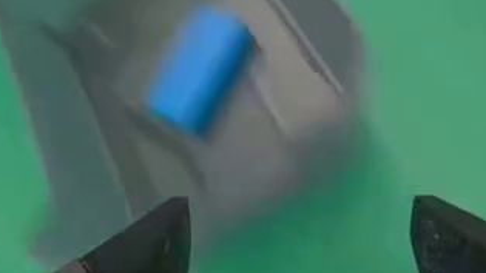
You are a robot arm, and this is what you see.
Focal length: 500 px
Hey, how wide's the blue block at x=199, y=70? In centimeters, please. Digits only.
3.6
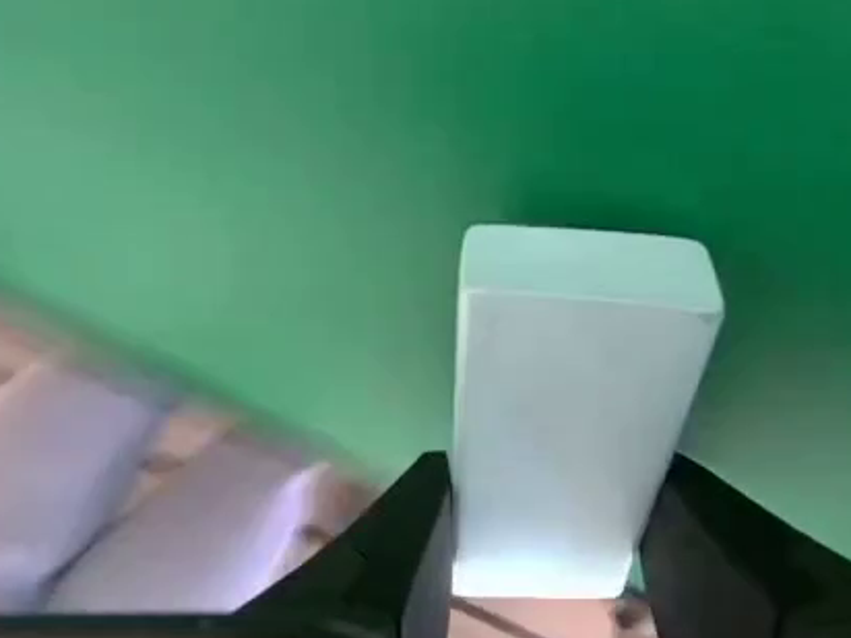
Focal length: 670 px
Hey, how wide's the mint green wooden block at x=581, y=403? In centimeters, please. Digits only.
3.0
